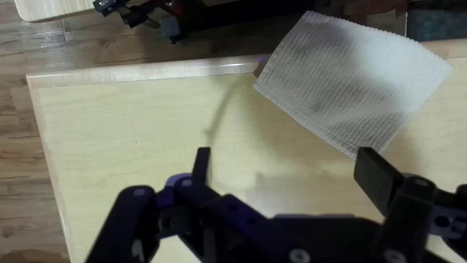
(1) How far is the beige ribbed towel at (351, 76) from where the picture was taken (cm)? Digits only.
Solution: 38.2
(2) In this image, is the beige ribbed towel at (351, 76) narrower than 8 cm?
Solution: no
